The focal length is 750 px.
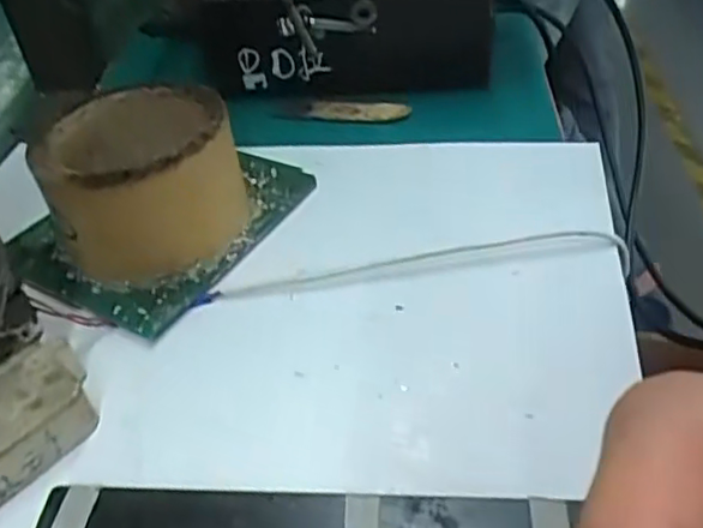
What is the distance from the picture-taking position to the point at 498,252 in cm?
35.6

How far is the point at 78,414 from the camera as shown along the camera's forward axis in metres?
0.296

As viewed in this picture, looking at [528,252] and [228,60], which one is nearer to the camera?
[528,252]

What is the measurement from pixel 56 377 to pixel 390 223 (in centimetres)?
16.9

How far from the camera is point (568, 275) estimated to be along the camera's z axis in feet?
1.144

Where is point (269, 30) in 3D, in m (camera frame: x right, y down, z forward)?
(-0.050, -0.143, 0.459)

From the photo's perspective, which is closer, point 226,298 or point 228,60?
point 226,298

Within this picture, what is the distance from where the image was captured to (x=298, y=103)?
0.483 meters

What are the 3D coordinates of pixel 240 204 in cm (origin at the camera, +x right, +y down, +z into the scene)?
(-5.8, -3.1, 39.1)

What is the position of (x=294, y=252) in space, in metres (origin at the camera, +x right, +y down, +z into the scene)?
(-0.028, -0.006, 0.373)

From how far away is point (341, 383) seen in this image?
1.039ft

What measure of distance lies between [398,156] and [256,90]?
122 mm

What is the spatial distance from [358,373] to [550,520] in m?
0.100

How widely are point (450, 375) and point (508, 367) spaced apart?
24 mm

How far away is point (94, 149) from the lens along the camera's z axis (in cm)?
39.4

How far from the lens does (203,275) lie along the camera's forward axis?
1.199 ft

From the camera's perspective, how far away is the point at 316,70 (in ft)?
1.559

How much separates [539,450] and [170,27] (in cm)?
35.6

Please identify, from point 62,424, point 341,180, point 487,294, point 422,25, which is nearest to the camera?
point 62,424

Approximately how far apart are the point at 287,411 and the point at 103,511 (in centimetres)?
7.9

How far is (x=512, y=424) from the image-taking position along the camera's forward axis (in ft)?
0.956

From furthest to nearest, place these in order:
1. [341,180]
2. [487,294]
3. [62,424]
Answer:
[341,180] → [487,294] → [62,424]

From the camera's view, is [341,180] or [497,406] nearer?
[497,406]
